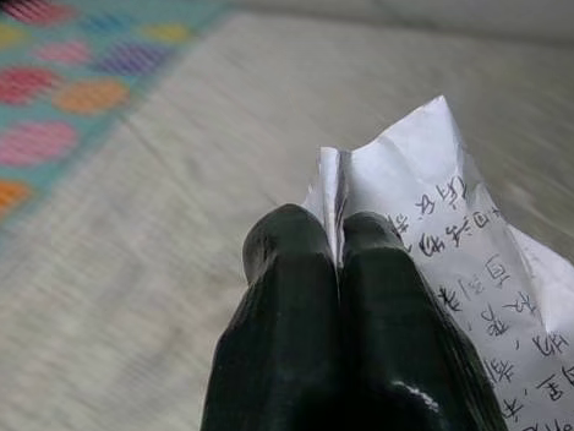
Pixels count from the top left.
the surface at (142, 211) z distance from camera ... 62.6 centimeters.
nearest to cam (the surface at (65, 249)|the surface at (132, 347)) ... The surface at (132, 347).
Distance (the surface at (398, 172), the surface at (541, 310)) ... 4.2 centimeters.
